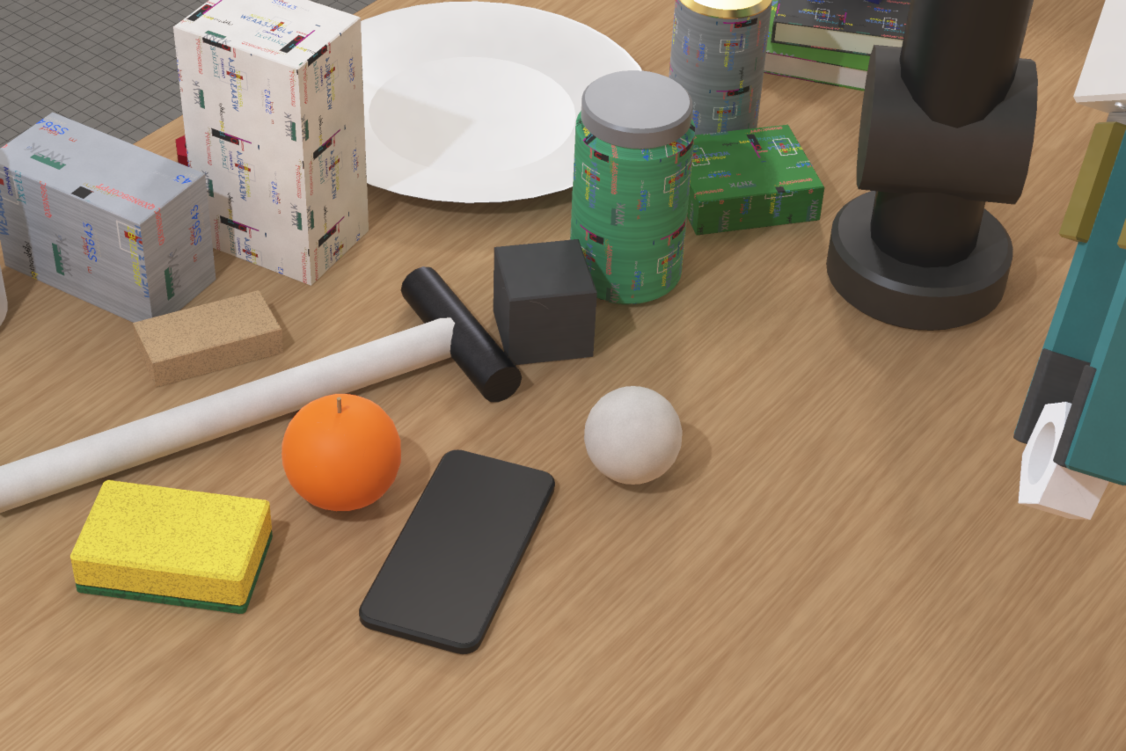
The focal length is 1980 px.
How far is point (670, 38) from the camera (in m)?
1.528
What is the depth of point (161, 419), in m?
1.149
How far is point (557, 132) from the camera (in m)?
1.420
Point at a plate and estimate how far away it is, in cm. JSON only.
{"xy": [477, 98], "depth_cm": 144.8}
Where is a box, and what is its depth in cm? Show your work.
Position in the image: (104, 220)
Edge pixels: (74, 295), (135, 146)
Span in the image = √((135 - 74)² + (295 - 146)²) = 161 px
True span ≈ 10.4 cm
Distance = focal length × true span / span in the image = 1980 × 10.4 / 161 = 127.9 cm
